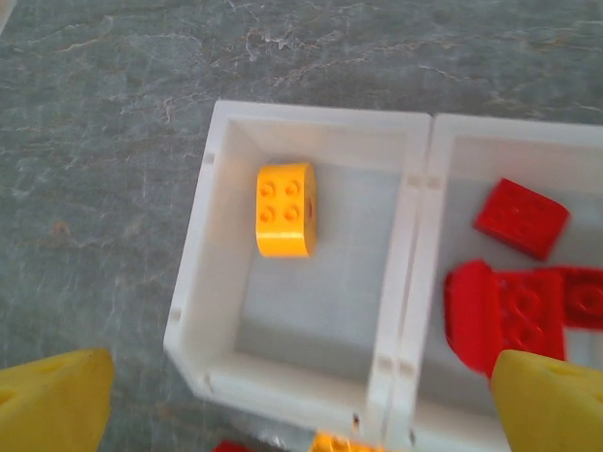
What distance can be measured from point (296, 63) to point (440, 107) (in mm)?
115

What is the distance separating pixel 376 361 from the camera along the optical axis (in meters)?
0.18

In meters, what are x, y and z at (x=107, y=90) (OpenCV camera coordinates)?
(-0.175, -0.122, 0.340)

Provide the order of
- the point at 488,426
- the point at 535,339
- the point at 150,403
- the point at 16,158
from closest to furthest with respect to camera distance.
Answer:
the point at 535,339 < the point at 488,426 < the point at 150,403 < the point at 16,158

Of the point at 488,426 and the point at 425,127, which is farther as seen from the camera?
the point at 488,426

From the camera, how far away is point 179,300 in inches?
8.21

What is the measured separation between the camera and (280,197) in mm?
240

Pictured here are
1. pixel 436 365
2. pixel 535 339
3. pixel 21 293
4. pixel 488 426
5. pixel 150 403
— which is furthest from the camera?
pixel 21 293

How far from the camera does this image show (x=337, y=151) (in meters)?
0.24

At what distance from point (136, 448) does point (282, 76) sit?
30.7cm

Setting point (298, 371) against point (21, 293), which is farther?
point (21, 293)

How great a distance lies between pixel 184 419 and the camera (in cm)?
27.8

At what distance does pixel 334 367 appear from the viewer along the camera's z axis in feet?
0.84

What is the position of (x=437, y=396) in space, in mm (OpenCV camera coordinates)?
(86, 108, 239)

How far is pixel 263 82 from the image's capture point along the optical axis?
0.990ft

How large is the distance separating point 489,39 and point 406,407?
24.8cm

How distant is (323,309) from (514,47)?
0.735 ft

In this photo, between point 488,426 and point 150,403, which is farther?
point 150,403

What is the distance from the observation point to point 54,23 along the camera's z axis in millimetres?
368

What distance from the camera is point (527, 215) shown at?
0.718 feet

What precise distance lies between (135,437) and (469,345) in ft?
0.82

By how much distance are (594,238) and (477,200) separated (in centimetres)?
7.0

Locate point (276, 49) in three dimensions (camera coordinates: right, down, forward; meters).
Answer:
(-0.020, -0.141, 0.303)
